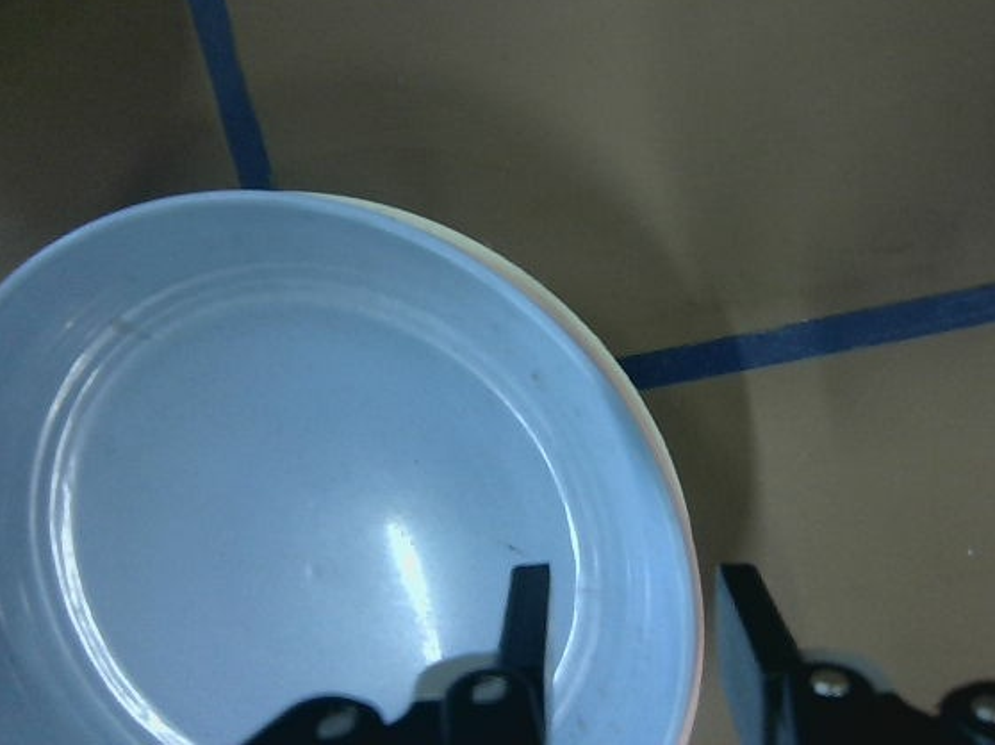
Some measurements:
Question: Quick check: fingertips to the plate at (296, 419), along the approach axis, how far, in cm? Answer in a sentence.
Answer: Along the gripper's pointing direction, the plate at (296, 419) lies ahead of the fingertips by 6.8 centimetres.

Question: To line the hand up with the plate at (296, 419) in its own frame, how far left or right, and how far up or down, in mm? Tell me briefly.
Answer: You'd move 87 millimetres to the left and 22 millimetres up.

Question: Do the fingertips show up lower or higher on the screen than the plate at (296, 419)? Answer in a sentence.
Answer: In the picture, the fingertips appear lower than the plate at (296, 419).

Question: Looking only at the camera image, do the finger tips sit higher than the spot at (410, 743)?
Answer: Yes.

